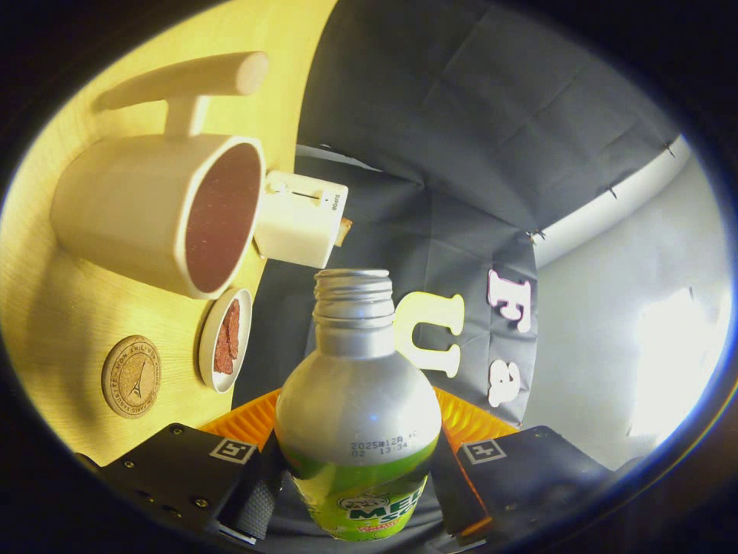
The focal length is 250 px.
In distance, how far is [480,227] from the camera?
1180 millimetres

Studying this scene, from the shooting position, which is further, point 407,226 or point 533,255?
point 533,255

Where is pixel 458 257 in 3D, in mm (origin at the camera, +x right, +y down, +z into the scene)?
(384, -99, 1033)

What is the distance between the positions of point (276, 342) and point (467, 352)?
27.60 inches

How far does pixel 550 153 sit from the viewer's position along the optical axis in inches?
33.76

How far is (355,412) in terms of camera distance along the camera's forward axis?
6.9 centimetres

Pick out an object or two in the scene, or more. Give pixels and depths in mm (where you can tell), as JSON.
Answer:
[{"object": "wooden table", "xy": [63, 324]}, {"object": "round cork coaster", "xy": [131, 376]}, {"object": "white cup", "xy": [162, 211], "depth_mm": 57}, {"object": "small white dish", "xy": [225, 340], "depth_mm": 362}]

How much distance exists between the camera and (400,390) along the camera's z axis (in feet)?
0.254

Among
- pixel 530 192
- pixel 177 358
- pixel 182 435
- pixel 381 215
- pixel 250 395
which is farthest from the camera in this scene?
pixel 530 192

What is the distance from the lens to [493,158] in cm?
94.6

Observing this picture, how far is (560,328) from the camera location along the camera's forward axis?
72.60 inches

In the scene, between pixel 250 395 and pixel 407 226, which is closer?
pixel 250 395

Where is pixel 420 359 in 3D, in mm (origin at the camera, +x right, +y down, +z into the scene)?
(173, 315, 790)

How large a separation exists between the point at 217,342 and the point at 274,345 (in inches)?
13.22

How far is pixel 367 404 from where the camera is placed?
7.1 centimetres

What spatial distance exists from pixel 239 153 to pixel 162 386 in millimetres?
290

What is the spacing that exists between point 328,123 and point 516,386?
1580 mm

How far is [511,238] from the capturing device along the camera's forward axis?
4.235 feet
